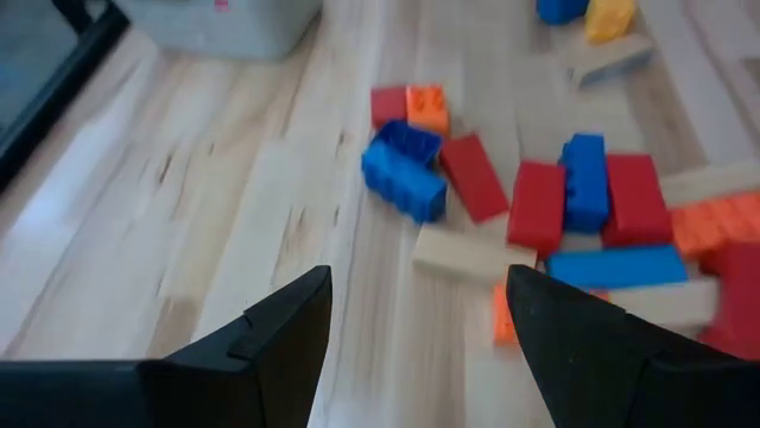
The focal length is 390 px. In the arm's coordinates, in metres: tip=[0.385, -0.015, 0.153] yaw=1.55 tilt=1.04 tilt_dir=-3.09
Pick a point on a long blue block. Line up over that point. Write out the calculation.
Long blue block: pixel (621, 268)
Going straight down, the gripper lands at: (431, 405)
Error right in the picture ≈ 0.120 m
Error up in the picture ≈ 0.068 m
Picture right, in the arm's axes = (cos(yaw), sin(yaw)) = (cos(1.55), sin(1.55)) = (0.021, 1.000)
Picture up, in the arm's axes = (-sin(yaw), cos(yaw)) = (-1.000, 0.021)
Move = error right * picture right + error up * picture up = 0.120 * (0.021, 1.000) + 0.068 * (-1.000, 0.021) = (-0.065, 0.121) m
New position = tip + move = (0.385, -0.015) + (-0.065, 0.121) = (0.320, 0.106) m
Length of the move = sqrt((-0.065)^2 + 0.121^2) = 0.137 m
Lined up before moving (within 0.02 m)? 0.137 >= 0.02, so no
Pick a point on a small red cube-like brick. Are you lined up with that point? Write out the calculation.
Small red cube-like brick: pixel (534, 232)
Going straight down, the gripper lands at: (431, 405)
Error right in the picture ≈ 0.070 m
Error up in the picture ≈ 0.085 m
Picture right, in the arm's axes = (cos(yaw), sin(yaw)) = (cos(1.55), sin(1.55)) = (0.021, 1.000)
Picture up, in the arm's axes = (-sin(yaw), cos(yaw)) = (-1.000, 0.021)
Move = error right * picture right + error up * picture up = 0.070 * (0.021, 1.000) + 0.085 * (-1.000, 0.021) = (-0.084, 0.072) m
New position = tip + move = (0.385, -0.015) + (-0.084, 0.072) = (0.301, 0.057) m
Length of the move = sqrt((-0.084)^2 + 0.072^2) = 0.111 m
Lined up (within 0.02 m)? 0.111 >= 0.02, so no
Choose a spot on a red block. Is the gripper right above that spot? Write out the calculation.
Red block: pixel (466, 164)
Going straight down, the gripper lands at: (431, 405)
Error right in the picture ≈ 0.038 m
Error up in the picture ≈ 0.152 m
Picture right, in the arm's axes = (cos(yaw), sin(yaw)) = (cos(1.55), sin(1.55)) = (0.021, 1.000)
Picture up, in the arm's axes = (-sin(yaw), cos(yaw)) = (-1.000, 0.021)
Move = error right * picture right + error up * picture up = 0.038 * (0.021, 1.000) + 0.152 * (-1.000, 0.021) = (-0.151, 0.041) m
New position = tip + move = (0.385, -0.015) + (-0.151, 0.041) = (0.234, 0.026) m
Length of the move = sqrt((-0.151)^2 + 0.041^2) = 0.156 m
Lined up (within 0.02 m)? 0.156 >= 0.02, so no
